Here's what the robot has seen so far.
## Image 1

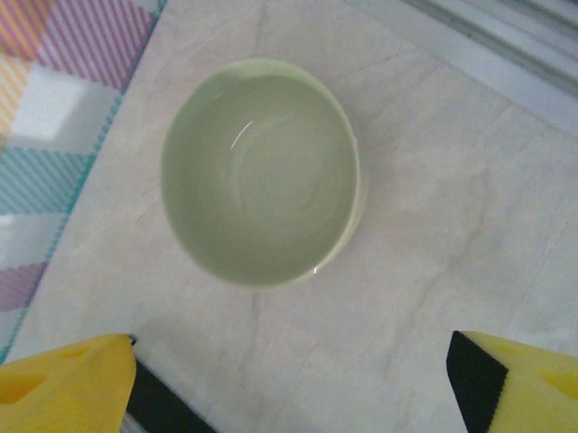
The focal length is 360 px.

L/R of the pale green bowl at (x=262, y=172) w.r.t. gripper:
Left.
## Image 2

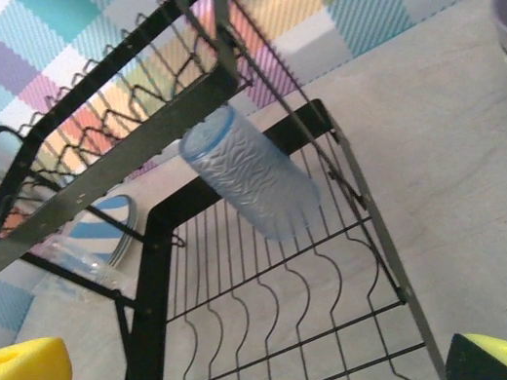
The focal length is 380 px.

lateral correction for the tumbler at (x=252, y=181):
0.3 centimeters left.
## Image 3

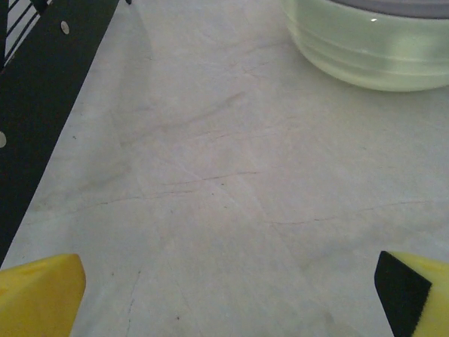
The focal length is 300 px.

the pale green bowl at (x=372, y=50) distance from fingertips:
13.1 centimeters.
